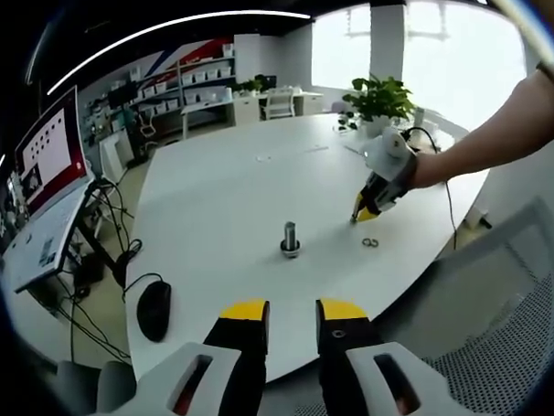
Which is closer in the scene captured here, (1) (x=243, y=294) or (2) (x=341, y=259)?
(1) (x=243, y=294)

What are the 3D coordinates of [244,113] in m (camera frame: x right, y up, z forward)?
(-0.543, 1.527, 2.849)

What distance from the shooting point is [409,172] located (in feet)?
0.86

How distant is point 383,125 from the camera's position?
2.992 ft

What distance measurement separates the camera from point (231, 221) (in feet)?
1.42

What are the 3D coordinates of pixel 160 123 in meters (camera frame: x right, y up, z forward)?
(-3.186, 2.282, 4.183)

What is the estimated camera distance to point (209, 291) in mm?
297

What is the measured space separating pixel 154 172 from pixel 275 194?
58.0cm

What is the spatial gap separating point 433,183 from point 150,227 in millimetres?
640

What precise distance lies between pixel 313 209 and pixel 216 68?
572.3cm

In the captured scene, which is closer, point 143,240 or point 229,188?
point 143,240

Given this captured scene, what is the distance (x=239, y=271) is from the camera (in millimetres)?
328

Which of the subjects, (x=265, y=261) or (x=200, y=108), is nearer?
(x=265, y=261)

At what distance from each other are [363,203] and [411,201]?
0.22 m

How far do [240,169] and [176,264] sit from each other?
38.8 cm

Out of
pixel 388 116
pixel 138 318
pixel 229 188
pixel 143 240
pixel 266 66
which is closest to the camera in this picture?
pixel 138 318

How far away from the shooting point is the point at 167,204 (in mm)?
506

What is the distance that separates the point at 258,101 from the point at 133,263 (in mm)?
3088

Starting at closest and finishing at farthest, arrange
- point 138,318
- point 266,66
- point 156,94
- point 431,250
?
point 138,318, point 431,250, point 156,94, point 266,66

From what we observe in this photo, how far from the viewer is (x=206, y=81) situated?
13.934ft

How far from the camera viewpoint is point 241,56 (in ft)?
13.87

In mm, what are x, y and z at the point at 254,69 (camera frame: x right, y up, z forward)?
(-717, 4016, 4558)

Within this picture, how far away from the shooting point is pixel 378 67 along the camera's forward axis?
2.19 meters
